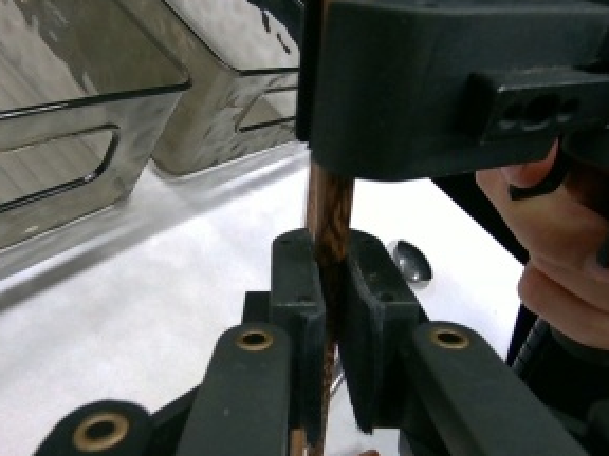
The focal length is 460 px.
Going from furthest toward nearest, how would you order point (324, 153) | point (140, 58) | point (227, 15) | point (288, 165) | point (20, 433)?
point (227, 15) > point (288, 165) > point (140, 58) > point (20, 433) > point (324, 153)

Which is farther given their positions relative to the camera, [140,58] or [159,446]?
[140,58]

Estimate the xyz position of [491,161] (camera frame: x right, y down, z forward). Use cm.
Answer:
(2.4, -0.9, 6.1)

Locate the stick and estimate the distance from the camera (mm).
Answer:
[328, 207], 101 mm

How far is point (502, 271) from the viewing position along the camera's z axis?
1.404 feet

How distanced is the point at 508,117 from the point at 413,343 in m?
0.045

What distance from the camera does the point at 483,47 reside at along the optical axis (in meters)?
0.050

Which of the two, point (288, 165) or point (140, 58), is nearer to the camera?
point (140, 58)

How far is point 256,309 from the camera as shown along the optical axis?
103mm

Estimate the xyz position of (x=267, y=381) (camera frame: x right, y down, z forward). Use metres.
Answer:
(-0.006, 0.024, 0.072)

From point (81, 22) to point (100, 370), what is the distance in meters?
0.159

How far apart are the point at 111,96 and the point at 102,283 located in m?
0.084

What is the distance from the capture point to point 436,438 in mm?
80

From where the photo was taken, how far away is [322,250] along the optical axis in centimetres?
10.8

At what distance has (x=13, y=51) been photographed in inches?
9.65

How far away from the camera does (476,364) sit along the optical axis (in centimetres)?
7.7

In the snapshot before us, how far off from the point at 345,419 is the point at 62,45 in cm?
23.3

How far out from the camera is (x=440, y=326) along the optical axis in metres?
0.085
